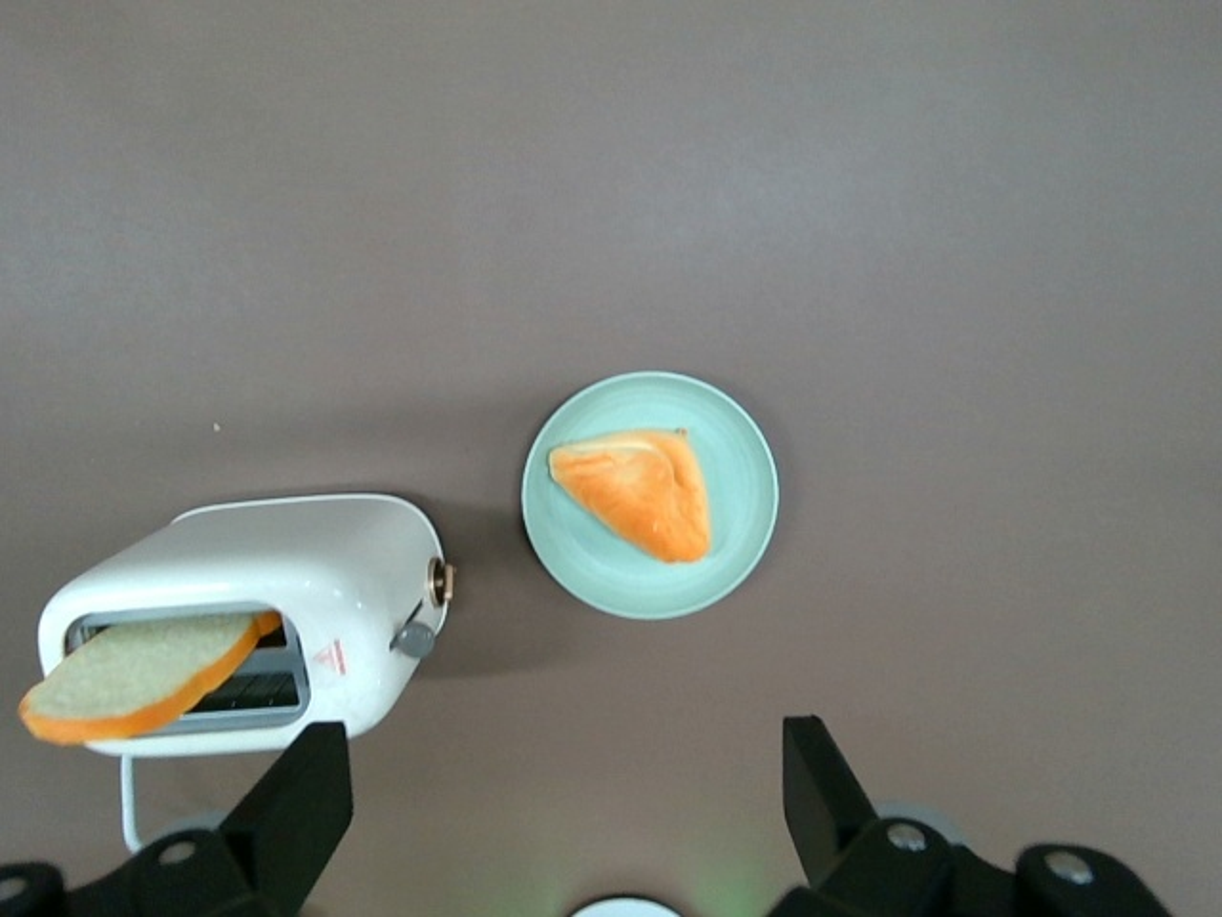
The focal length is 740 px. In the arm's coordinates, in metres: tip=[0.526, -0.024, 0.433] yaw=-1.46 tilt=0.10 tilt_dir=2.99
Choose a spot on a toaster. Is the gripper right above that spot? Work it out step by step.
Toaster: at (289, 564)
Going straight down, the gripper lands at: (622, 404)
Gap right in the picture ≈ -0.206 m
Gap up in the picture ≈ -0.074 m
Picture right, in the arm's axes = (cos(yaw), sin(yaw)) = (cos(-1.46), sin(-1.46)) = (0.111, -0.994)
Picture up, in the arm's axes = (-sin(yaw), cos(yaw)) = (0.994, 0.111)
Move = gap right × picture right + gap up × picture up = -0.206 × (0.111, -0.994) + (-0.074) × (0.994, 0.111) = (-0.096, 0.197) m
Goal = tip + move = (0.526, -0.024) + (-0.096, 0.197) = (0.430, 0.173) m
Distance to move = √((-0.096)² + 0.197²) = 0.219 m
Lined up (within 0.02 m)? 0.219 ≥ 0.02, so no
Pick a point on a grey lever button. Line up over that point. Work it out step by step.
Grey lever button: at (413, 640)
Going straight down, the gripper lands at: (622, 404)
Gap right in the picture ≈ -0.135 m
Gap up in the picture ≈ -0.130 m
Picture right, in the arm's axes = (cos(yaw), sin(yaw)) = (cos(-1.46), sin(-1.46)) = (0.111, -0.994)
Picture up, in the arm's axes = (-sin(yaw), cos(yaw)) = (0.994, 0.111)
Move = gap right × picture right + gap up × picture up = -0.135 × (0.111, -0.994) + (-0.130) × (0.994, 0.111) = (-0.144, 0.120) m
Goal = tip + move = (0.526, -0.024) + (-0.144, 0.120) = (0.382, 0.096) m
Distance to move = √((-0.144)² + 0.120²) = 0.187 m
Lined up to begin with (within 0.02 m)? 0.187 ≥ 0.02, so no
